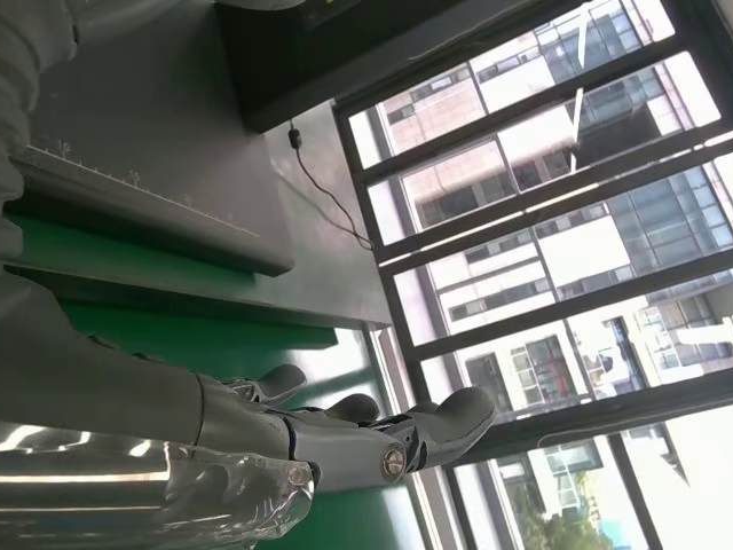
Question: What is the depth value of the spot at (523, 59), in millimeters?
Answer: 2428

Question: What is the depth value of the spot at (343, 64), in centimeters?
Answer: 43

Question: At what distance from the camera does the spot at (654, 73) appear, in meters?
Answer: 2.17

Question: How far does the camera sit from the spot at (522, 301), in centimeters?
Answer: 234

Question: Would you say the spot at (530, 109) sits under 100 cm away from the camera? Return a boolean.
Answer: false

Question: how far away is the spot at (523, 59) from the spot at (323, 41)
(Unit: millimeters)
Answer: 2317

